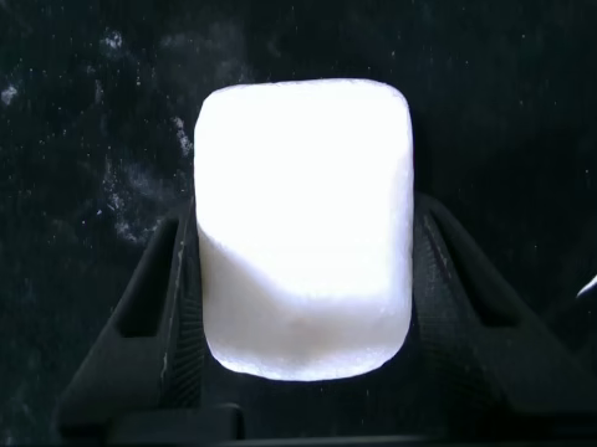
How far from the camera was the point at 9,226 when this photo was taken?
0.407 ft

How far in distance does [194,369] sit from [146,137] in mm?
75

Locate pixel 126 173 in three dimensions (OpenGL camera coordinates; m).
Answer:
(-0.056, 0.016, -0.126)

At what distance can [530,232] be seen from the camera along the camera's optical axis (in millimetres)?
141

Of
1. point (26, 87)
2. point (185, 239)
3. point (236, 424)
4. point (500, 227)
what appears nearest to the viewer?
point (236, 424)

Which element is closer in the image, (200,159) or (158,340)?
(158,340)

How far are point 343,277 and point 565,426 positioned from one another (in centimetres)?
5.4

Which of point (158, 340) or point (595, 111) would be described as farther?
point (595, 111)

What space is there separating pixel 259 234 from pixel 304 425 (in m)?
0.077

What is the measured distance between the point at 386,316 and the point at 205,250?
0.052 m

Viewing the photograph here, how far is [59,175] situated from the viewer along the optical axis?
12.4cm

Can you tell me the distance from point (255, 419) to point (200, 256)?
6.7 centimetres

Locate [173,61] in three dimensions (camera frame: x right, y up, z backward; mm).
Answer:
(-40, 51, -124)

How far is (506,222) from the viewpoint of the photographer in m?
0.140

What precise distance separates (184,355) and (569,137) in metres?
0.138

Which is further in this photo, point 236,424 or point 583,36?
point 583,36

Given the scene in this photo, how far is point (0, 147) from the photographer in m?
0.121

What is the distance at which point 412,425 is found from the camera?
0.144 meters

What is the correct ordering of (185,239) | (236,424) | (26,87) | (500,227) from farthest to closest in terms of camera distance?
1. (500,227)
2. (26,87)
3. (185,239)
4. (236,424)

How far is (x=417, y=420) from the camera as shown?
0.144 m

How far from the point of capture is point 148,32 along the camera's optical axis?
12.2cm

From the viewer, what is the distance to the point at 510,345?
7.7 cm

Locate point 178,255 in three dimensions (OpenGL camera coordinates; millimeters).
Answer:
(-29, -8, -95)
